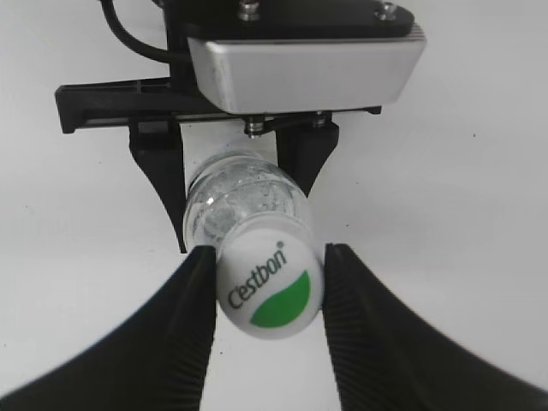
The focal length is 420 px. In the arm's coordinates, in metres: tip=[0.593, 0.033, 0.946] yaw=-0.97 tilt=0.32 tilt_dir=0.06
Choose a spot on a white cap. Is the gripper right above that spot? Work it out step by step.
White cap: at (271, 294)
Spot straight below the gripper: (272, 277)
Gap right in the image ≈ -0.002 m
Gap up in the image ≈ -0.002 m
Image right, in the arm's axes = (cos(yaw), sin(yaw)) = (cos(-0.97), sin(-0.97)) = (0.565, -0.825)
Image up, in the arm's axes = (-sin(yaw), cos(yaw)) = (0.825, 0.565)
Move = gap right × image right + gap up × image up = -0.002 × (0.565, -0.825) + (-0.002) × (0.825, 0.565) = (-0.003, 0.001) m
Target = tip + move = (0.593, 0.033) + (-0.003, 0.001) = (0.590, 0.034) m
Length of the move = √((-0.003)² + 0.001²) = 0.003 m
Lined up (within 0.02 m)? 0.003 < 0.02, so yes
